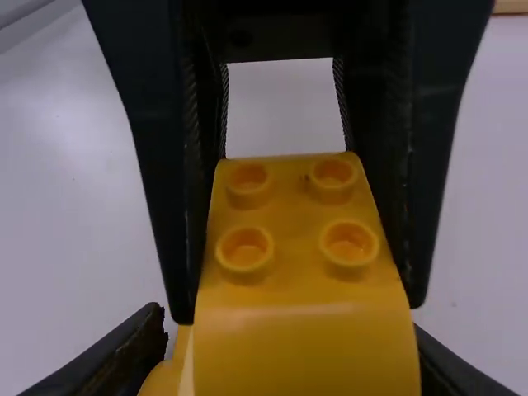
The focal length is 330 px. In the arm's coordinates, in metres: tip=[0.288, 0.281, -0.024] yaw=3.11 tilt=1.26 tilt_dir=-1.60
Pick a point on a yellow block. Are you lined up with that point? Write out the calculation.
Yellow block: at (298, 264)
Spot straight below the gripper: (267, 320)
Offset right in the image ≈ 0.006 m
Offset up in the image ≈ -0.013 m, after correcting for the viewing angle (in raw pixels, the point is above the landing spot)
Image right, in the arm's axes = (cos(yaw), sin(yaw)) = (cos(3.11), sin(3.11)) = (-1.000, 0.032)
Image up, in the arm's axes = (-sin(yaw), cos(yaw)) = (-0.032, -1.000)
Move = offset right × image right + offset up × image up = 0.006 × (-1.000, 0.032) + (-0.013) × (-0.032, -1.000) = (-0.006, 0.013) m
Target = tip + move = (0.288, 0.281) + (-0.006, 0.013) = (0.282, 0.294) m
Length of the move = √((-0.006)² + 0.013²) = 0.014 m
Lined up (within 0.02 m)? 0.014 < 0.02, so yes
